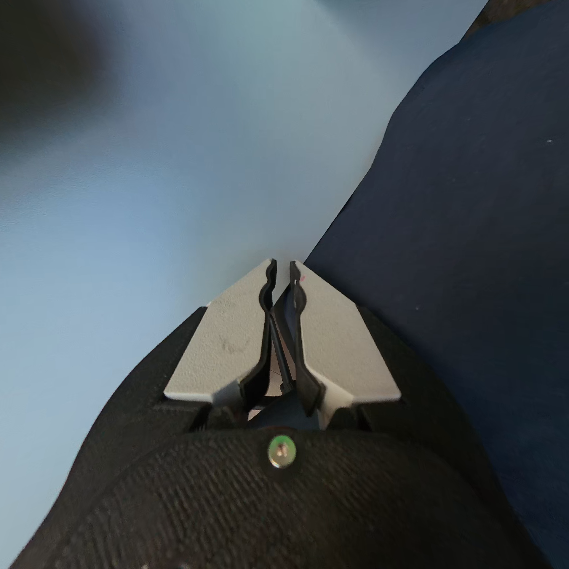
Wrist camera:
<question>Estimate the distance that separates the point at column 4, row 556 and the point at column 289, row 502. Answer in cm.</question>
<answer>24.7</answer>
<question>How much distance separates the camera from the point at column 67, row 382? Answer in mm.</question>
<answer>139</answer>
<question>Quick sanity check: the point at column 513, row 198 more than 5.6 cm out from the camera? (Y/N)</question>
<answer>Y</answer>
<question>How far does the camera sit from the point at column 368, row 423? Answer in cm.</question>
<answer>5.9</answer>
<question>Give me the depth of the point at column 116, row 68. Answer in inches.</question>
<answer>4.6</answer>
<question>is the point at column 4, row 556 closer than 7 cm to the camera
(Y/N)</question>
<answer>N</answer>
